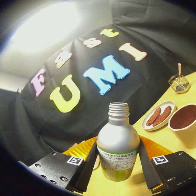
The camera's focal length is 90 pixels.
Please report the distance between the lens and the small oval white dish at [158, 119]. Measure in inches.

Approximately 13 inches

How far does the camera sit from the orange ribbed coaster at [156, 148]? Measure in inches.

Approximately 3 inches

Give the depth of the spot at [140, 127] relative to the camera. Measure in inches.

Approximately 18 inches

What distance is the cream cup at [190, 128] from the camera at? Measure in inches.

Approximately 3 inches

